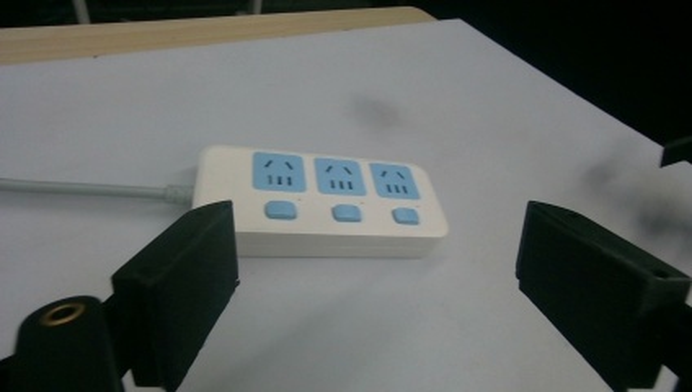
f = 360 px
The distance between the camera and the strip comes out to 22.9 centimetres.
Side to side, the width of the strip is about 7.3 centimetres.
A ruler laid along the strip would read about 16.5 centimetres.
